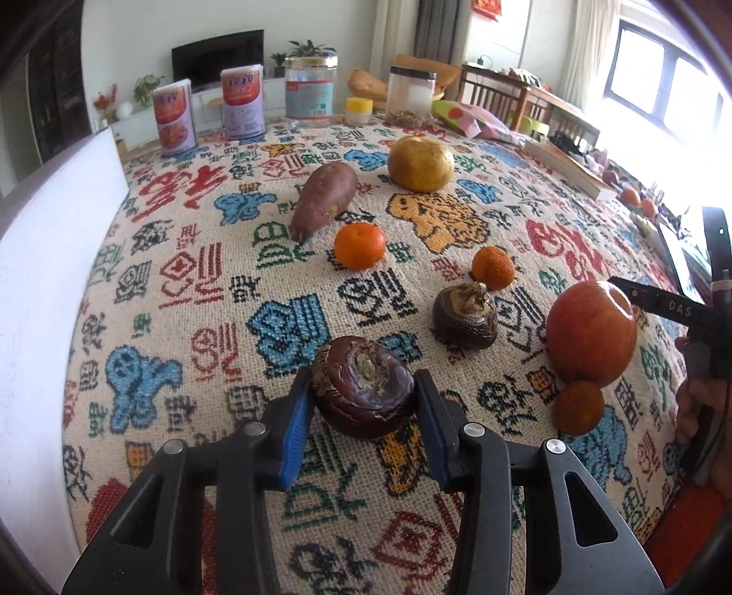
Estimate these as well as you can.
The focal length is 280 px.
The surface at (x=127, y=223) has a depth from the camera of 212 mm.
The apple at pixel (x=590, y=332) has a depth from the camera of 115 mm.
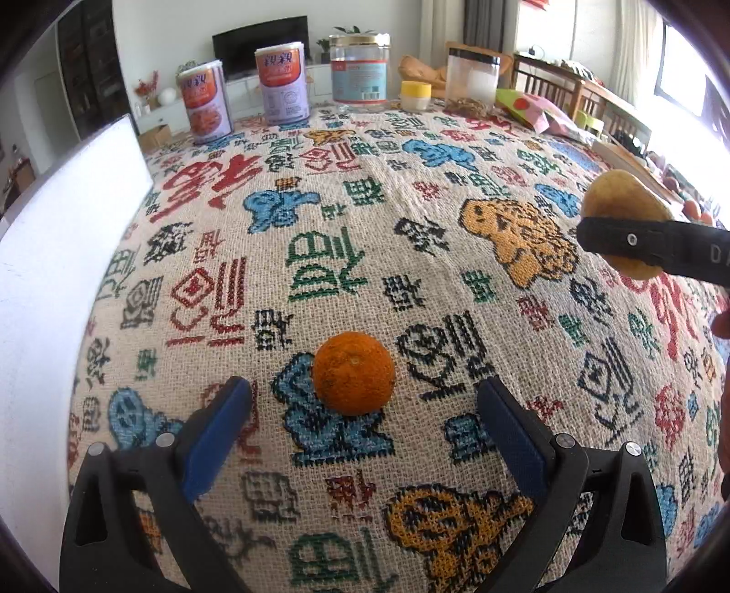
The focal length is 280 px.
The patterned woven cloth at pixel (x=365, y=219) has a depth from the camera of 182 mm.
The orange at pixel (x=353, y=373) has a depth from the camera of 94 mm.
